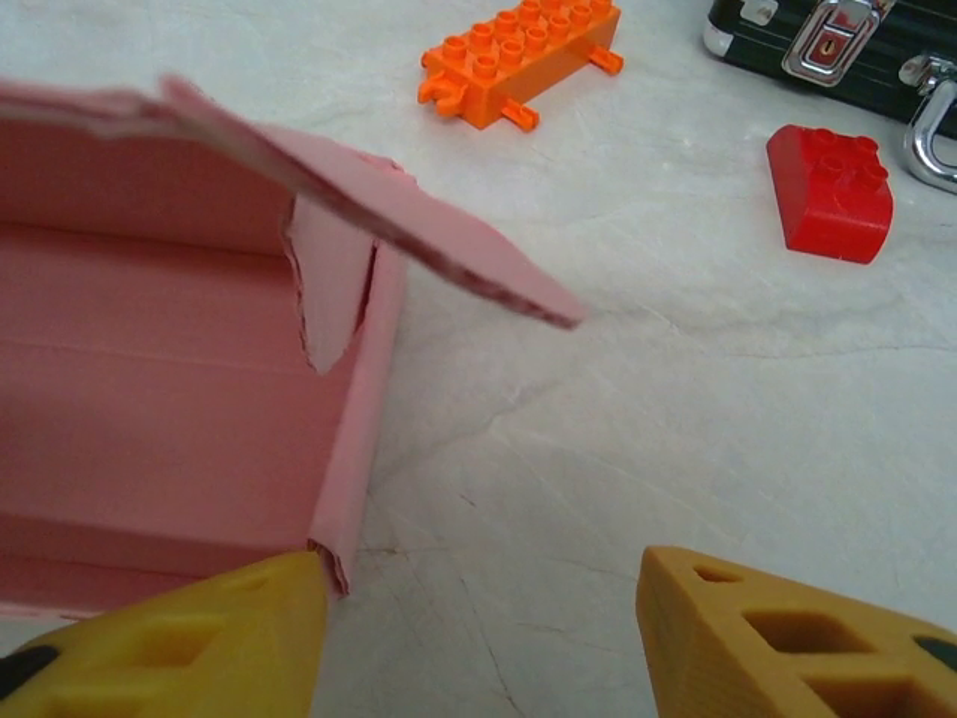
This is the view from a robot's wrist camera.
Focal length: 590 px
Q: Suppose the paper box @ column 201, row 261 and a cup placed at the exact middle of the image trade positions. Which way does the cup travel, left or right?
A: left
Q: Rotate this picture by 180°. Which side is the orange toy brick @ column 486, row 71 on relative to the red block @ column 835, row 201, left or right?
A: right
Q: If a cloth were dragged sideways across the view toward the right, which would be the final one it met, the orange toy brick @ column 486, row 71 or the red block @ column 835, row 201?
A: the red block
